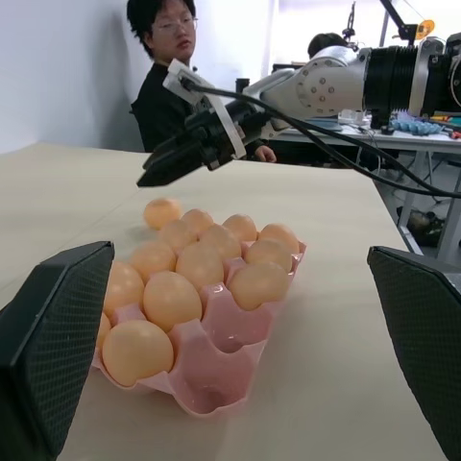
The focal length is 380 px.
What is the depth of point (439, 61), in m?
0.29
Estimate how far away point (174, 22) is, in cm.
106.4
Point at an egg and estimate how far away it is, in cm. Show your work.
Pixel: (136, 350)
Opposite edges: (104, 363), (168, 338)
Size in pixels = sqrt((168 - 104)**2 + (363 - 338)**2) = 69 px
Physical size ~ 3.6 cm
Depth = focal length * physical size / size in pixels = 380 * 3.6 / 69 = 19.8 cm
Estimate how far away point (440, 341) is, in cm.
7.1
